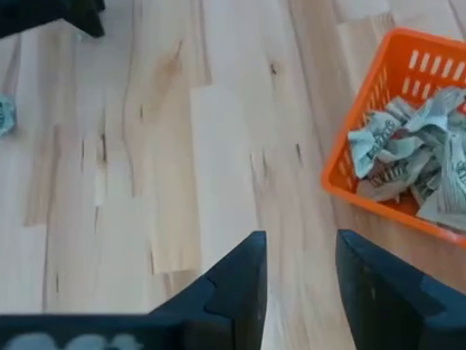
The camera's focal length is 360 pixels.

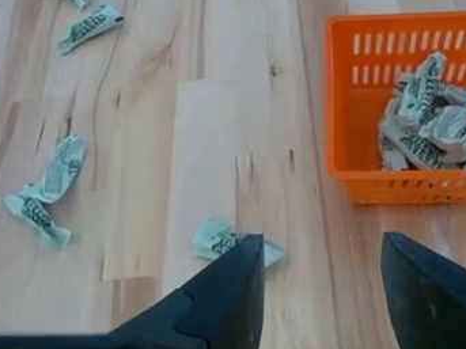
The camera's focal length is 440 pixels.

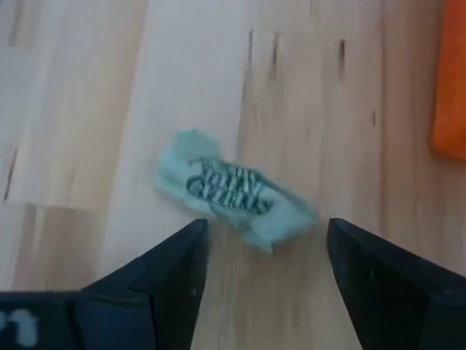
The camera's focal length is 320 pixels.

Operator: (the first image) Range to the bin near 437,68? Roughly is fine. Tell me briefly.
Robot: About 22cm from the camera.
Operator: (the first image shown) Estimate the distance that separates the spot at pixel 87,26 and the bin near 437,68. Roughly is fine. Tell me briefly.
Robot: Roughly 30cm.
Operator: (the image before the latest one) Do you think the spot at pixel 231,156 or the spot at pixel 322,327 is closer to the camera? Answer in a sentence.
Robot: The closer one is the spot at pixel 322,327.
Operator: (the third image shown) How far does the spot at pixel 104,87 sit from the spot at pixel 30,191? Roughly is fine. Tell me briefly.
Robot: Estimated: 5cm.
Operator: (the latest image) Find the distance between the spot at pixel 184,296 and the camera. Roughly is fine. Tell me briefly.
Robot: About 8cm.
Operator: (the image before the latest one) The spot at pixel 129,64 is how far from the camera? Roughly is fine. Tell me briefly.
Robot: Approximately 36cm.
